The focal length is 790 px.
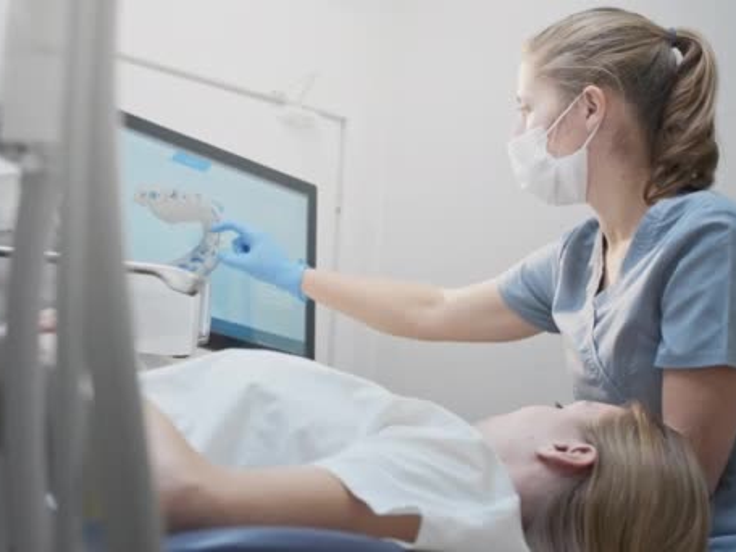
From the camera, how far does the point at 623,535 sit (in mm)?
787

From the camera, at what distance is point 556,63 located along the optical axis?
4.47 ft

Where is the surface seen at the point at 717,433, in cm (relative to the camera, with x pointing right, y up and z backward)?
(44, -20, -102)

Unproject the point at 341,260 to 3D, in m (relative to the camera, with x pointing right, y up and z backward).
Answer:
(-0.08, 0.05, -2.35)

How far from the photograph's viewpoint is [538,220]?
202 cm

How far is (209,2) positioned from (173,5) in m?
0.11

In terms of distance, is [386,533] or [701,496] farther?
[701,496]

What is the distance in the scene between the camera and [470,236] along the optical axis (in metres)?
2.21

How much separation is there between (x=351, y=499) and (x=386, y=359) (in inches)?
69.7

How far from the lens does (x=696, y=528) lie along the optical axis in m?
0.81

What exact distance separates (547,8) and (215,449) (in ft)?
5.77

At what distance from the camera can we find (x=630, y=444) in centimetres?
85

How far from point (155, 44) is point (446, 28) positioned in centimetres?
88

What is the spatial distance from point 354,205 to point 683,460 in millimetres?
1671

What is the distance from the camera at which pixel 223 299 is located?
1.59m

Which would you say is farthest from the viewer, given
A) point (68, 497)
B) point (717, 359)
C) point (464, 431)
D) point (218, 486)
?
point (717, 359)

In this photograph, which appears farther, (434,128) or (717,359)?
(434,128)

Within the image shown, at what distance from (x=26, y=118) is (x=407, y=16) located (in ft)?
7.76

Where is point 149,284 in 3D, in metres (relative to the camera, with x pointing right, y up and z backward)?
(-0.29, -0.01, -1.03)

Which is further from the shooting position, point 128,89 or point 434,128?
point 434,128

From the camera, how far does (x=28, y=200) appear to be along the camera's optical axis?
295 mm

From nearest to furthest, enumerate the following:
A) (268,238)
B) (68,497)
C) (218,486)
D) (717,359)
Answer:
(68,497) → (218,486) → (717,359) → (268,238)

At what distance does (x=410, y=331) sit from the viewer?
166cm
